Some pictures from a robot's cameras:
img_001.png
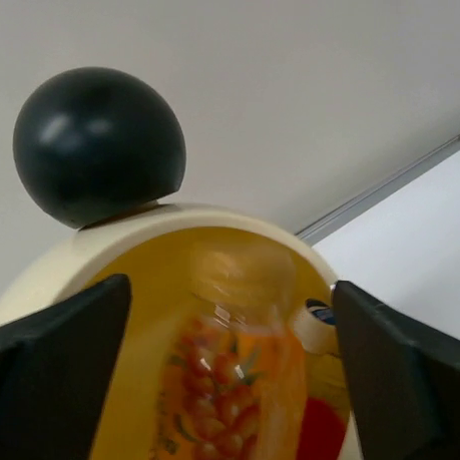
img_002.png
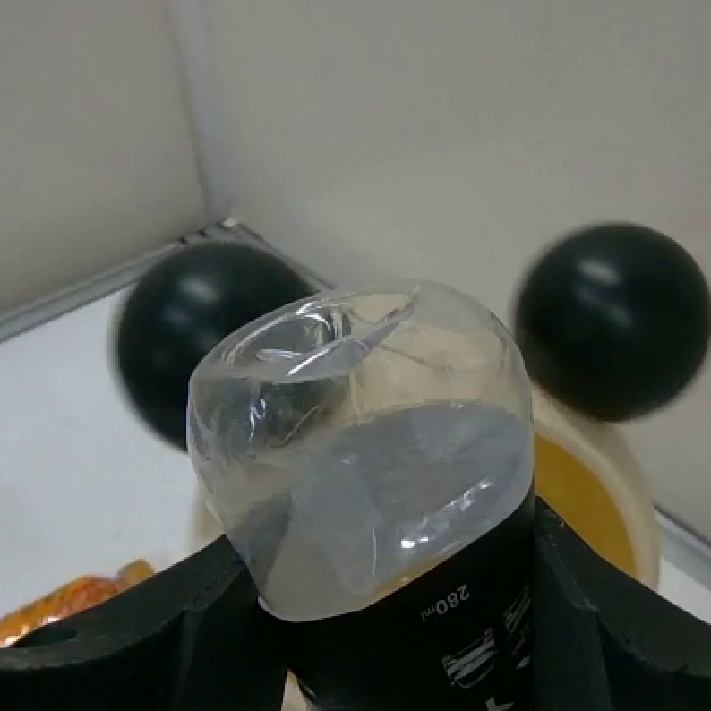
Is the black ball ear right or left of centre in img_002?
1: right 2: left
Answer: 1
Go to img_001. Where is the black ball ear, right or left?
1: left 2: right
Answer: 1
